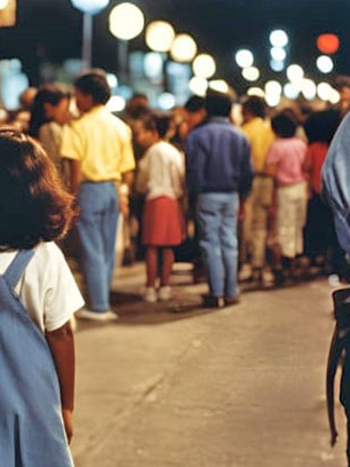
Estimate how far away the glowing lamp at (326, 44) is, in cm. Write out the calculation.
Edge pixels: (316, 44), (340, 44)
True size: about 30.6 cm
Size in the image = 340 - 316 = 24 px
Focal length: about 1280 px
Distance from the camera = focal length * true size / size in the image = 1280 * 30.6 / 24 = 1632.0 cm
